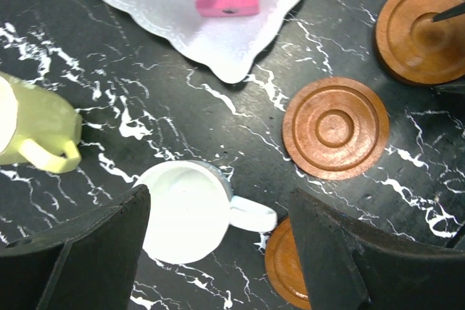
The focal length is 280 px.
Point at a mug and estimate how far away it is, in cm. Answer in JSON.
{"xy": [17, 123], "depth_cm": 22.6}
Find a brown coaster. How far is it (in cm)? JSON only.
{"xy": [336, 119], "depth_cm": 29.7}
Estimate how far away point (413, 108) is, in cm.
29.5
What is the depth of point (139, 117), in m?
0.33
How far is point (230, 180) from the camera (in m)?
0.32
